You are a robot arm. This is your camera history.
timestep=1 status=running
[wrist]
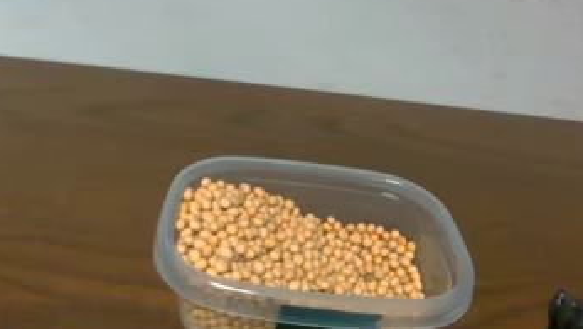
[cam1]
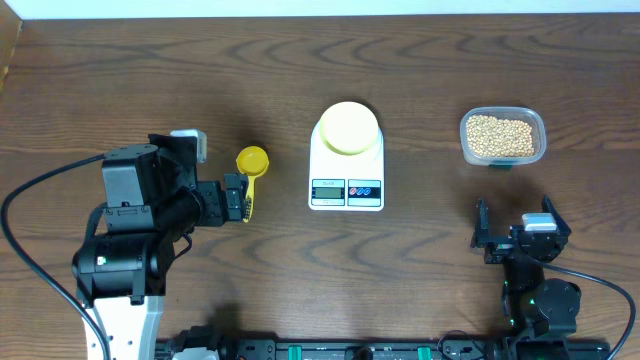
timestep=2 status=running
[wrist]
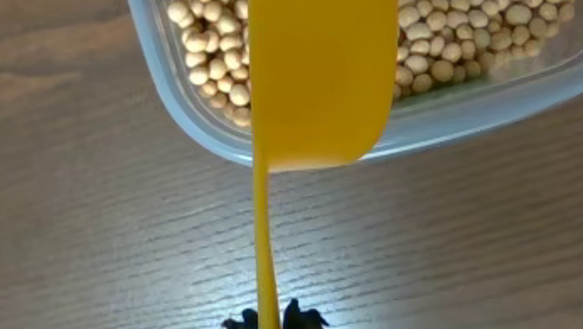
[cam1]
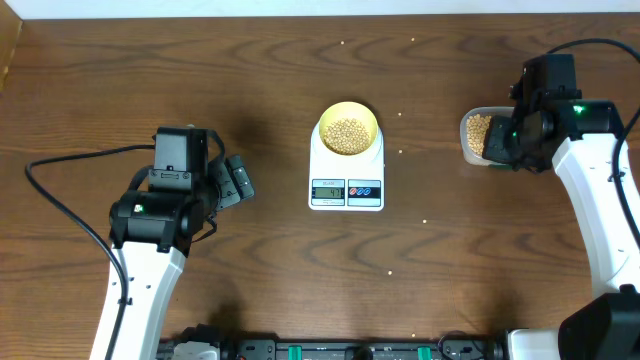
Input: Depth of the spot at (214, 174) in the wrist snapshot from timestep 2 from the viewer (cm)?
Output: About 25.2 centimetres.
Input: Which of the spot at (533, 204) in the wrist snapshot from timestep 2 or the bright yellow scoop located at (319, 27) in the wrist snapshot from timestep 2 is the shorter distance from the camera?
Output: The bright yellow scoop located at (319, 27) in the wrist snapshot from timestep 2.
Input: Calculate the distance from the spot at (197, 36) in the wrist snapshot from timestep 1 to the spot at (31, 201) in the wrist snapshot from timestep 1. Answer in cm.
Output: About 27.4 centimetres.
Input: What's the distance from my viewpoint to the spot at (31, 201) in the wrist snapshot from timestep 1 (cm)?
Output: About 38.3 centimetres.
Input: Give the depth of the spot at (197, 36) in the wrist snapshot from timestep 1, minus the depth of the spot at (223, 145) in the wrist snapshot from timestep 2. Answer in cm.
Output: 41.1 centimetres.
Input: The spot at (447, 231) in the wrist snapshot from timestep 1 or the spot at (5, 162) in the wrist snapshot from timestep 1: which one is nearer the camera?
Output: The spot at (447, 231) in the wrist snapshot from timestep 1.
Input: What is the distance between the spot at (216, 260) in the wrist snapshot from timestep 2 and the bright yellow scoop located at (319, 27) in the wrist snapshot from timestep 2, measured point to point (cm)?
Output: About 17.5 centimetres.
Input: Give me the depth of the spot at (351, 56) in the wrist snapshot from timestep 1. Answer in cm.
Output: About 61.4 centimetres.
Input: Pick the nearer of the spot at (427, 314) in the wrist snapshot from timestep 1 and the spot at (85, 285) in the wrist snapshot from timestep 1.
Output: The spot at (427, 314) in the wrist snapshot from timestep 1.
